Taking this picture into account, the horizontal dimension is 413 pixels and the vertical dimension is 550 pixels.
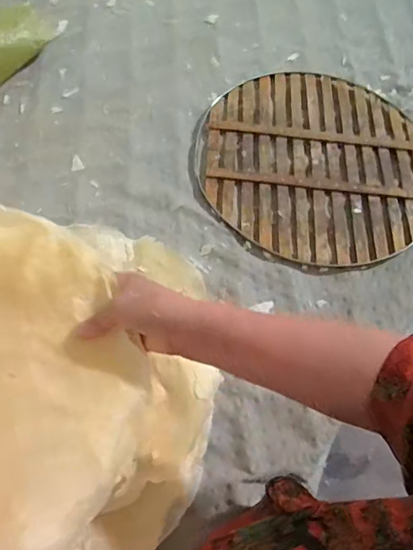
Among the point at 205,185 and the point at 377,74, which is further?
the point at 377,74

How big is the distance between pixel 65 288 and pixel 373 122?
61.2cm

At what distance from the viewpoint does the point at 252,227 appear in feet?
2.392

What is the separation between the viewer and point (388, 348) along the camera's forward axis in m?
0.397

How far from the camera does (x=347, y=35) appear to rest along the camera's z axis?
0.956 meters

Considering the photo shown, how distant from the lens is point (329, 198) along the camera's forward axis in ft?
2.475

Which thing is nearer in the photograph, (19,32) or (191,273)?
(191,273)

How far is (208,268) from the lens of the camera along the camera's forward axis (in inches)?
27.49

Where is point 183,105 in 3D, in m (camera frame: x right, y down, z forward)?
(-0.040, -0.295, 0.846)

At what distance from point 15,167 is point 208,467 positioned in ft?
1.825

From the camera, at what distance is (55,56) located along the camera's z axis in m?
0.887

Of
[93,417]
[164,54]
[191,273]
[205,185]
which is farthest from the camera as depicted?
[164,54]

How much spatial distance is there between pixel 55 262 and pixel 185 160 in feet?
1.199

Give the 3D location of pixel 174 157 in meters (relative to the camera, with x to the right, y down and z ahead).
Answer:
(-0.052, -0.192, 0.797)

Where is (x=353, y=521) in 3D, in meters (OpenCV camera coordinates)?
(0.086, 0.144, 0.285)

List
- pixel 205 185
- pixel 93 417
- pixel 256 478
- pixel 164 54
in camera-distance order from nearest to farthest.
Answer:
pixel 93 417
pixel 256 478
pixel 205 185
pixel 164 54

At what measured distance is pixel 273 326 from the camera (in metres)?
0.421

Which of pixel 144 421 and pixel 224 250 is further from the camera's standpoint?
pixel 224 250

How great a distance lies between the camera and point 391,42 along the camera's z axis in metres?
0.931

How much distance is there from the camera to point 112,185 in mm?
771

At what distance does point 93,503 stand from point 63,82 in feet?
2.345

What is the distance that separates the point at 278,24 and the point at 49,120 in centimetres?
47.9

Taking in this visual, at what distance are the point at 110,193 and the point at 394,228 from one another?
17.21 inches
